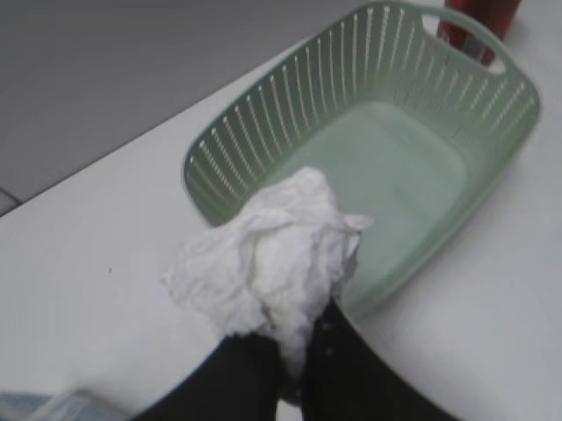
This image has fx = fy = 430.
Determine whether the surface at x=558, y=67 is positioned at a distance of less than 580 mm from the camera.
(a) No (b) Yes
(b) Yes
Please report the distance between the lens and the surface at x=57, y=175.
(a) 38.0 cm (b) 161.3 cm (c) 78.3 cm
(a) 38.0 cm
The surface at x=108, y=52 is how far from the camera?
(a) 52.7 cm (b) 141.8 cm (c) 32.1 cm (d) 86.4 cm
(c) 32.1 cm
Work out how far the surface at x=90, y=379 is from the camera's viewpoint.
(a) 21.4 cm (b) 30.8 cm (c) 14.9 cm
(b) 30.8 cm
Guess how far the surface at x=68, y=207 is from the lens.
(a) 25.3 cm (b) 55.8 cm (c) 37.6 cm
(c) 37.6 cm
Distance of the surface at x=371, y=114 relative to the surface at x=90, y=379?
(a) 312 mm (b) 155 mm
(a) 312 mm
